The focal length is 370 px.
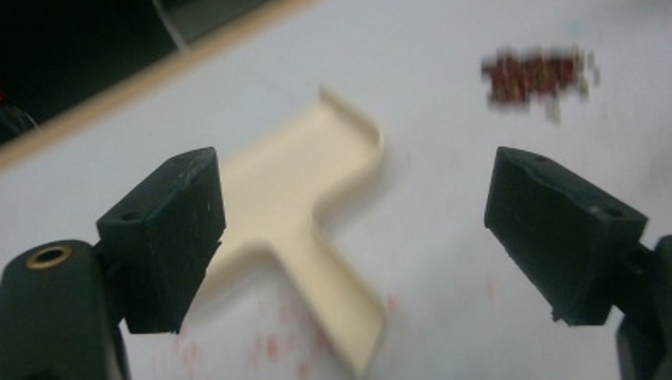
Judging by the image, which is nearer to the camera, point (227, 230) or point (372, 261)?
point (372, 261)

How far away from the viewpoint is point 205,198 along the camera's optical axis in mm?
91

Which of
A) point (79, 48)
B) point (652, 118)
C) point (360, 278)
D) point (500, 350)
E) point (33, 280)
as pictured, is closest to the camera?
point (33, 280)

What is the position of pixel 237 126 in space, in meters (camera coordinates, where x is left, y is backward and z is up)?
(0.078, -0.296, 0.050)

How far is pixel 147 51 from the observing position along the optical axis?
4.979ft

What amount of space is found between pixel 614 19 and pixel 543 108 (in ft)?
0.392

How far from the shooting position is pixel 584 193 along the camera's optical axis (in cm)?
7.9

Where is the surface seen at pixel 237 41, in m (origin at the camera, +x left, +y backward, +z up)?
(0.104, -0.393, 0.157)

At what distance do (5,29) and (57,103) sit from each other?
0.298 metres

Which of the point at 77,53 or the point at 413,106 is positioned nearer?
the point at 413,106

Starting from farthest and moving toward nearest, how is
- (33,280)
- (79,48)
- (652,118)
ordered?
1. (79,48)
2. (652,118)
3. (33,280)

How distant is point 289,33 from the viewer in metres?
0.380

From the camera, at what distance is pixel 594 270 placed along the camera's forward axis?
0.072 m

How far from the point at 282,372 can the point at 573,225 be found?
0.139m

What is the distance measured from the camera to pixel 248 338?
181 millimetres

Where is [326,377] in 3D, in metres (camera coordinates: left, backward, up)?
(0.004, -0.162, -0.083)

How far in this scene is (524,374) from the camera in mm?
146

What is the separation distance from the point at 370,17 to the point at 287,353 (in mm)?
317

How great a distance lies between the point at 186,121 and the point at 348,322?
0.752 feet

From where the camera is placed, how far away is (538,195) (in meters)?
0.086

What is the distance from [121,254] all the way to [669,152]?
0.256 m

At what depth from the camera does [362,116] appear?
0.264 meters

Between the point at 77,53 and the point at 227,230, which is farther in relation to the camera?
the point at 77,53
